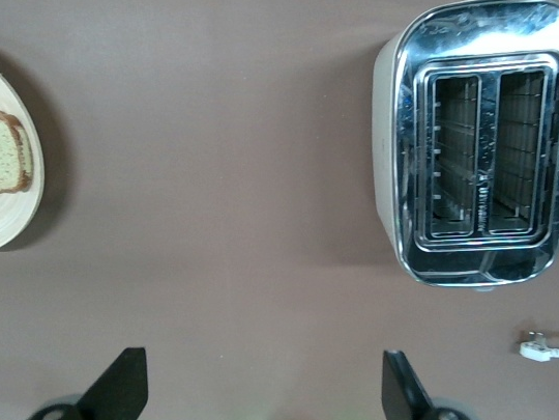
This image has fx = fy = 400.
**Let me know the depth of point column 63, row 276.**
About 0.625 meters from the camera.

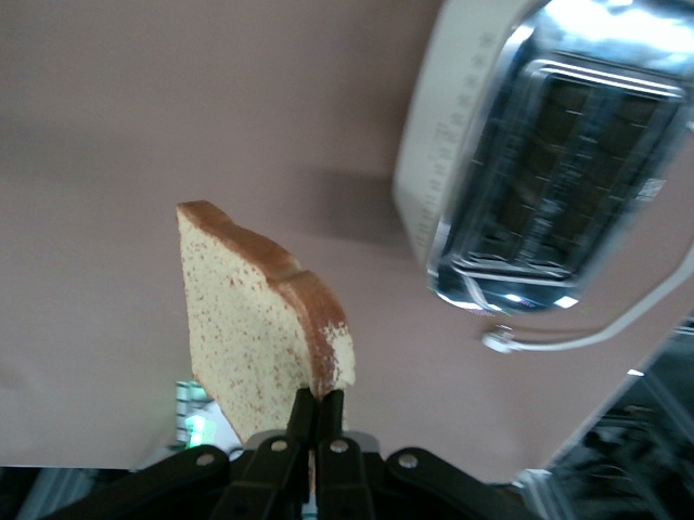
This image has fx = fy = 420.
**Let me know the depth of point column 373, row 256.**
About 0.547 meters from the camera.

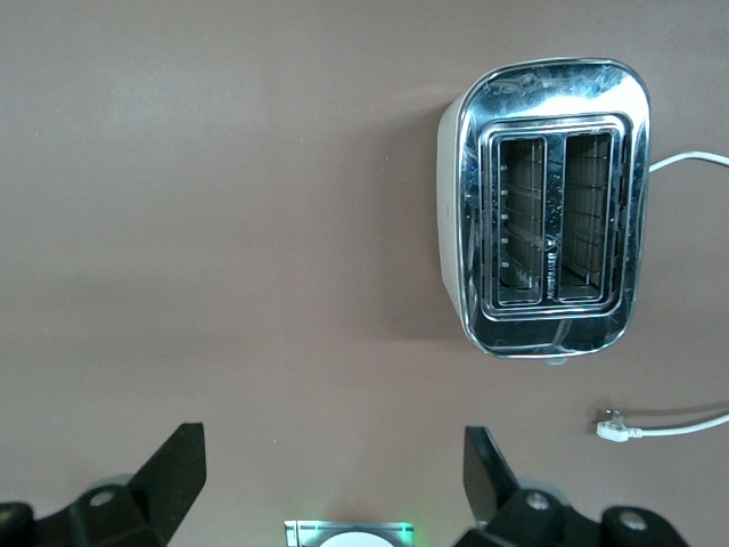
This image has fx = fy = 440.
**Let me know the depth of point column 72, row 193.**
About 0.555 meters from the camera.

